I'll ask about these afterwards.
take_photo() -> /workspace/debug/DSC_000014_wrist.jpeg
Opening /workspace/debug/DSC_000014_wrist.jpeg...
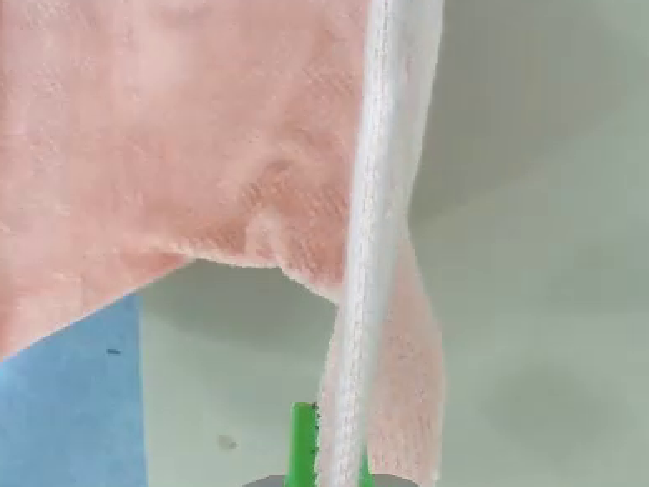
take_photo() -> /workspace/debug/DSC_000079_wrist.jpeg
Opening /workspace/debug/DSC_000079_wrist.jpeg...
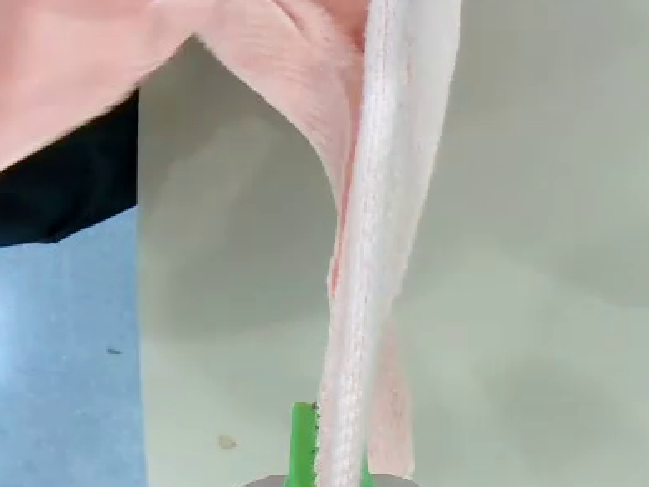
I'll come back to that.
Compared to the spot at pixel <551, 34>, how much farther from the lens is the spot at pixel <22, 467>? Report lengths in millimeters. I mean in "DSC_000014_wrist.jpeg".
My estimate is 1525 mm.
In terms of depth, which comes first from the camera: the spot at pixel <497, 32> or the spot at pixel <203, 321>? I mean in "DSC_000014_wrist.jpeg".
The spot at pixel <497, 32>, it seems.
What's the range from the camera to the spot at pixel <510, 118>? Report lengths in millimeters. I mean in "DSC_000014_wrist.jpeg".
Estimated at 461 mm.
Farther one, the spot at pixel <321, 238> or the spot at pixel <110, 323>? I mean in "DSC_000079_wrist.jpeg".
It's the spot at pixel <110, 323>.
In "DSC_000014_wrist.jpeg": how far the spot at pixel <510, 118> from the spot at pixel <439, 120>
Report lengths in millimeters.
I'd say 58 mm.
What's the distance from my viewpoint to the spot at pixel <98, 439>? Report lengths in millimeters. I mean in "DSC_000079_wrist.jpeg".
Roughly 1802 mm.
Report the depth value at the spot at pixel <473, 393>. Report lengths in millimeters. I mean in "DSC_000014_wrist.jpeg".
507 mm or so.
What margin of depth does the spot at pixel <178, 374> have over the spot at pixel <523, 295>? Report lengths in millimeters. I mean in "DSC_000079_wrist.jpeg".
By about 113 mm.
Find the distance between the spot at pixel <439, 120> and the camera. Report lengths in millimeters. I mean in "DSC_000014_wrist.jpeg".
Maybe 477 mm.
